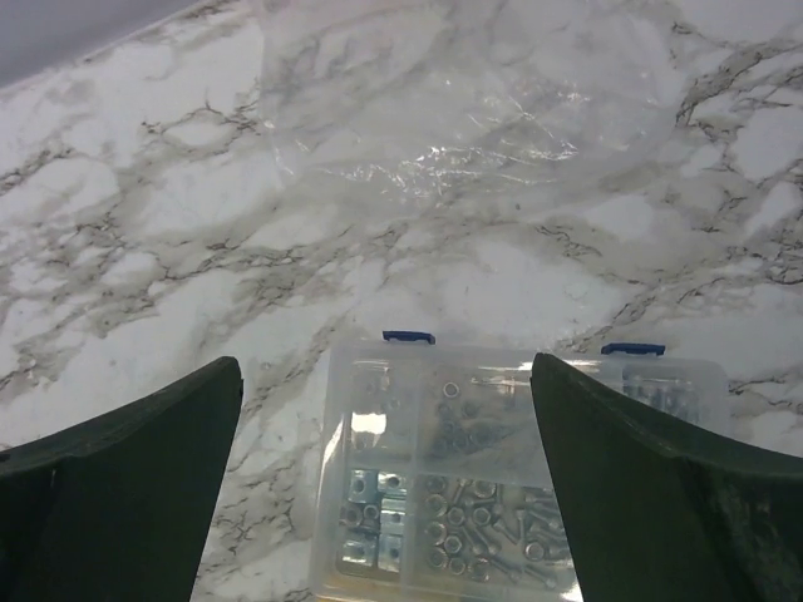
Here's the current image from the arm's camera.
Question: my fingertips and the bag at (x=427, y=126): how far apart? Report lengths in mm.
Answer: 235 mm

